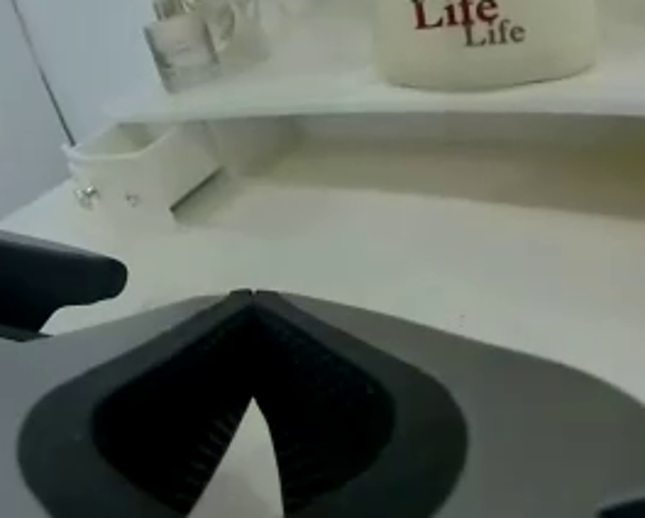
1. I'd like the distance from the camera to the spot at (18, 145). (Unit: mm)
887 millimetres.
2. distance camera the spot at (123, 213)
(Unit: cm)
29.9 centimetres or so.
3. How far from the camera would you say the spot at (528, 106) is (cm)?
Estimated at 15.5 centimetres.
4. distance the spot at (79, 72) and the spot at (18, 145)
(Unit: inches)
Around 16.6 inches, point to point.
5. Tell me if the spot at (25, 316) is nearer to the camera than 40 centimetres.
Yes
